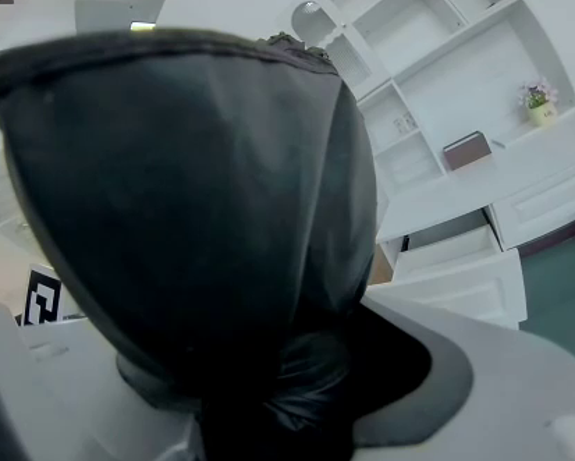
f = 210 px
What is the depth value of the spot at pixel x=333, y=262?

The depth is 3.3 inches.

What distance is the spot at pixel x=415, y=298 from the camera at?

Depth: 18.4 inches.

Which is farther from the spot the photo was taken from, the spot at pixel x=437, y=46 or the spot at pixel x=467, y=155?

That would be the spot at pixel x=467, y=155.

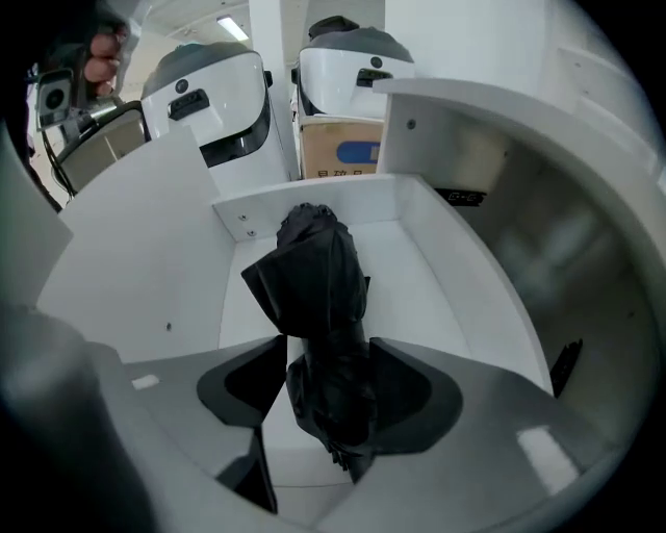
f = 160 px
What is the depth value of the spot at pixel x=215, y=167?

The depth is 21.0 inches.

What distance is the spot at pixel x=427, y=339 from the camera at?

Depth: 6.1 inches.

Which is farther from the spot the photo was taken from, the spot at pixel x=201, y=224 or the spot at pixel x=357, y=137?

That would be the spot at pixel x=357, y=137.

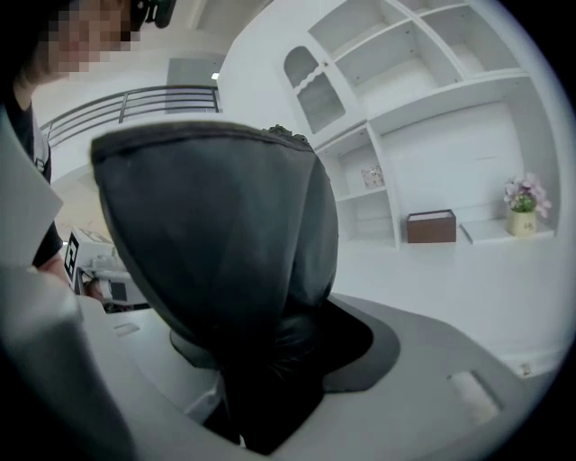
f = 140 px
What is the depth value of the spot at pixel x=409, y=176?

The depth is 18.7 inches.

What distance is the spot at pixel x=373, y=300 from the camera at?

Depth: 11.1 inches.

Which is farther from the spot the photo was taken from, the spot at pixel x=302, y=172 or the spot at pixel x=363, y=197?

That would be the spot at pixel x=363, y=197.

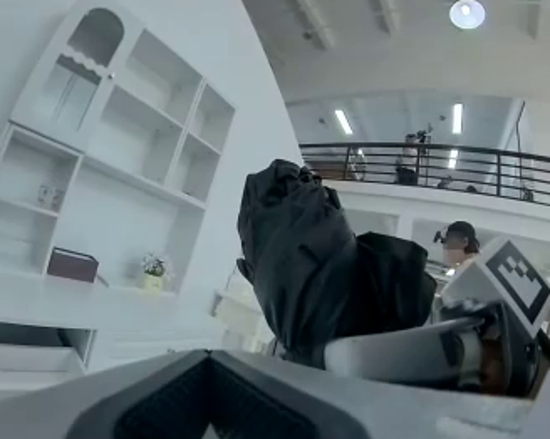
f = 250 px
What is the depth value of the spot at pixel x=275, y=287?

The depth is 6.6 inches.

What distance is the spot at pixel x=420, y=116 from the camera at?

Depth: 218.8 inches.

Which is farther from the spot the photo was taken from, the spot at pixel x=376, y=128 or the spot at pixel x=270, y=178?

That would be the spot at pixel x=376, y=128.

